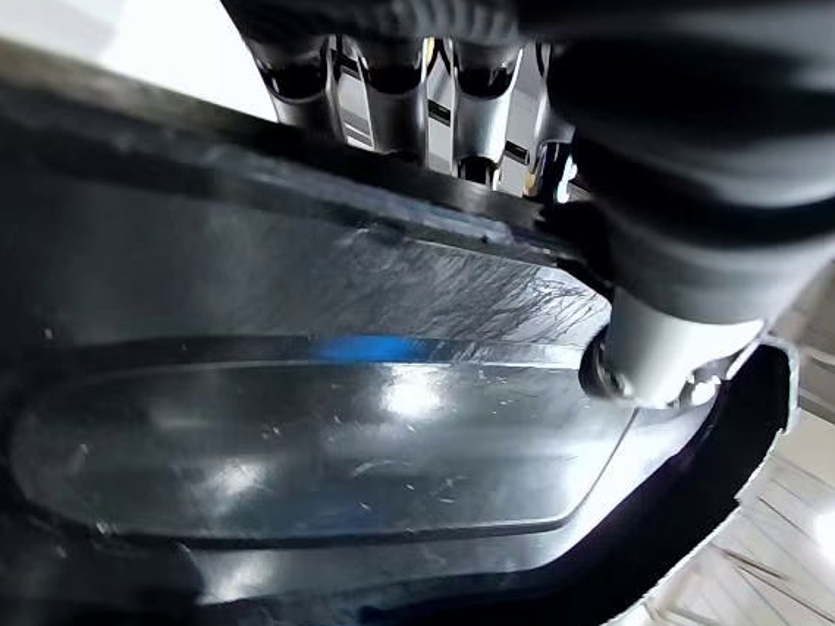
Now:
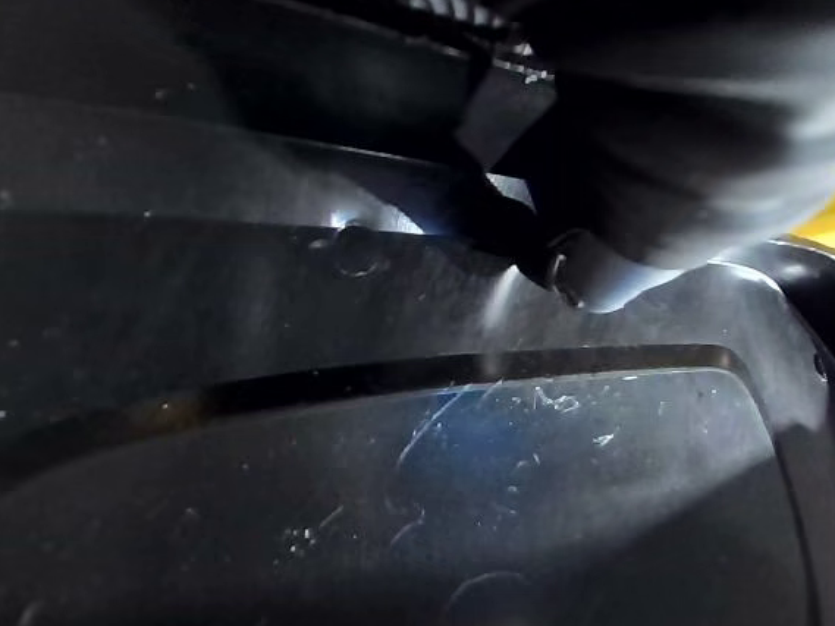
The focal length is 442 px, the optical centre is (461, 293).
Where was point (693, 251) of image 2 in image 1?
moved
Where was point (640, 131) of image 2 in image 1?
on the gripper
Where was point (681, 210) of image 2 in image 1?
on the gripper
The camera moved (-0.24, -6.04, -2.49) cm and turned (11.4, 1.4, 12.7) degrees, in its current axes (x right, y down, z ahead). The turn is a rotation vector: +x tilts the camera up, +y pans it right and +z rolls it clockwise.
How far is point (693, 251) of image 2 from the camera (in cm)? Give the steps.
In image 1: it moved, so can't triangulate
Estimated depth ≈ 7.9 cm
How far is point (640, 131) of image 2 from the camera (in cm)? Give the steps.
In image 1: it moves with the camera, so can't triangulate
Estimated depth ≈ 6.2 cm
